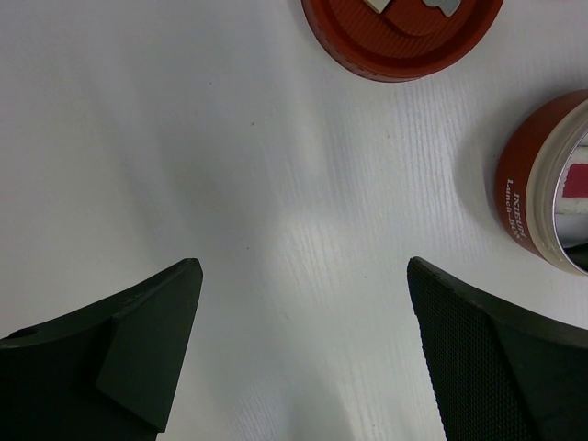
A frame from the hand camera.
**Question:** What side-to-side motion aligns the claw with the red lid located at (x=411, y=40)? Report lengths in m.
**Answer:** I'd say 0.06 m right.

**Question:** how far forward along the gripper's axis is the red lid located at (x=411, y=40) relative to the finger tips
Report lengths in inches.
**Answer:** That'd be 5 in.

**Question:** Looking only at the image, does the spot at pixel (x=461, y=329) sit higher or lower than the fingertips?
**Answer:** In the image, the spot at pixel (x=461, y=329) appears lower than the fingertips.

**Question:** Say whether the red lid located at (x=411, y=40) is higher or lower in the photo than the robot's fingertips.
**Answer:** The red lid located at (x=411, y=40) is higher in the photo.

